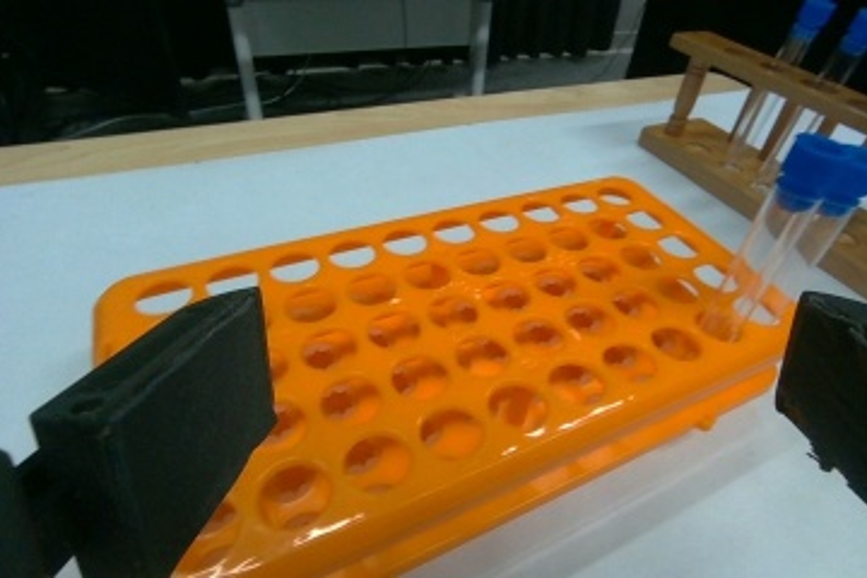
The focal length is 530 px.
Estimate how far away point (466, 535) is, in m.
0.162
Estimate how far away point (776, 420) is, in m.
0.226
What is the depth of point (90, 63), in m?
1.479
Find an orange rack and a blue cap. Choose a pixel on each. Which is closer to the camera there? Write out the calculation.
Orange rack: pixel (494, 357), depth ≈ 17.8 cm
Blue cap: pixel (858, 174), depth ≈ 15.7 cm
Comparison: 15.7 < 17.8
Answer: blue cap
